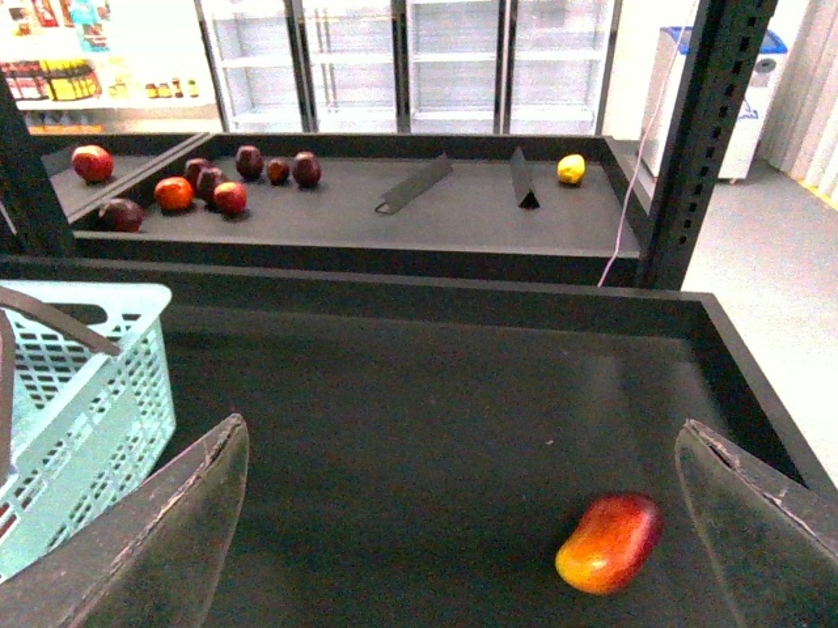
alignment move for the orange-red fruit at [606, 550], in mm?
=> right by 153 and down by 324
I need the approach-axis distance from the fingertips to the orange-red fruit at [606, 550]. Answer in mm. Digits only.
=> 211
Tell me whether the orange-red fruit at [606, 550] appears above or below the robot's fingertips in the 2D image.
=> below
